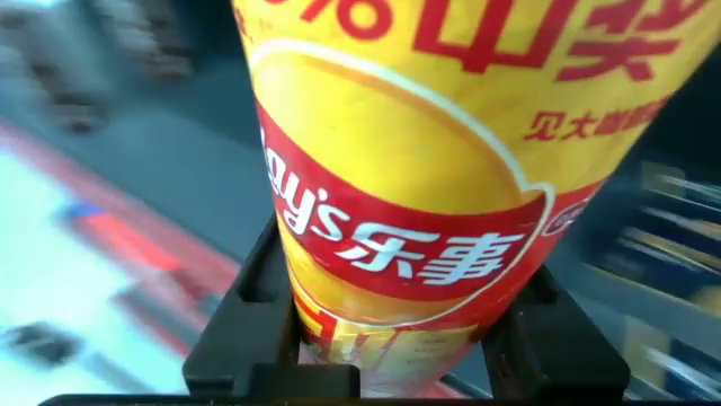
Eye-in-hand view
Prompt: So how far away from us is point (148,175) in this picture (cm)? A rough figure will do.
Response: 44 centimeters

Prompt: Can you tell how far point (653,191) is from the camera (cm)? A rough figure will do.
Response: 30 centimeters

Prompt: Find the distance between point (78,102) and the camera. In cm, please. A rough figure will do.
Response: 49 centimeters

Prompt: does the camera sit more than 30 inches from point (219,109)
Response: No

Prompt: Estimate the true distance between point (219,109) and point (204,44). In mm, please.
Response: 162 millimeters

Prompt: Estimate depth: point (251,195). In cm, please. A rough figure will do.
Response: 42 centimeters

